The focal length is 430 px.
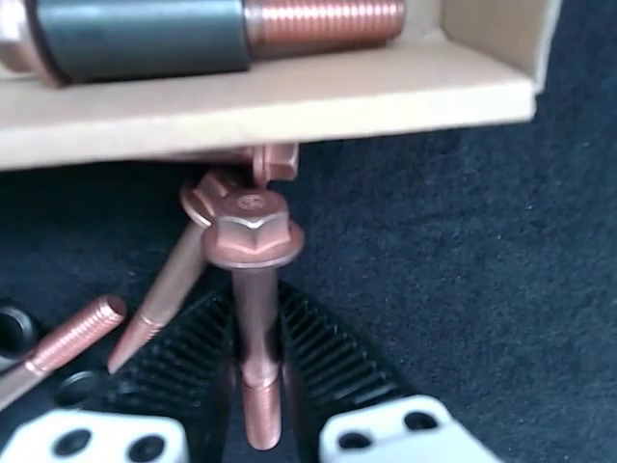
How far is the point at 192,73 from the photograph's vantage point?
0.092 metres

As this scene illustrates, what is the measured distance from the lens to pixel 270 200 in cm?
10.2

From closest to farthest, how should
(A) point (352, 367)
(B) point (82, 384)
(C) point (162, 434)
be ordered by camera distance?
(C) point (162, 434)
(A) point (352, 367)
(B) point (82, 384)

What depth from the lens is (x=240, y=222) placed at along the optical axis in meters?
0.096

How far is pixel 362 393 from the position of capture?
0.295 feet

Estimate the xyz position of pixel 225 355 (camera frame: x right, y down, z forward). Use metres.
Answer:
(-0.019, 0.029, 0.102)

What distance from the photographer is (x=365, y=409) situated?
0.274 ft

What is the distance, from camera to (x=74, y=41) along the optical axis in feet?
0.273

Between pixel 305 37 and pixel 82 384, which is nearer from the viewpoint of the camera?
pixel 305 37

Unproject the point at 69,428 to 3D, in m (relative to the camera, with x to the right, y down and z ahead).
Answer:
(-0.040, 0.033, 0.074)

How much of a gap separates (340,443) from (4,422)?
15.6cm

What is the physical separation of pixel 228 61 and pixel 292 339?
2.52 inches

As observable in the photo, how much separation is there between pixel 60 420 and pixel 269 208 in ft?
0.184

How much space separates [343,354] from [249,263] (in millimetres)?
30

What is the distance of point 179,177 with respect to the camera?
12.8 cm

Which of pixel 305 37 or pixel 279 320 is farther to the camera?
pixel 279 320

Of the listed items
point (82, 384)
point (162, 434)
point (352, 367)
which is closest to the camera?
point (162, 434)

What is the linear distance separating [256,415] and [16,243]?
93 mm

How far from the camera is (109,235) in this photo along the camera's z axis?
13.8 centimetres

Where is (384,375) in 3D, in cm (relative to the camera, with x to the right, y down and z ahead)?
(1.6, 3.1, 9.3)

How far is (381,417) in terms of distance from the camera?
0.262ft

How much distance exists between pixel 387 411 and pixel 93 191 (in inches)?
4.08
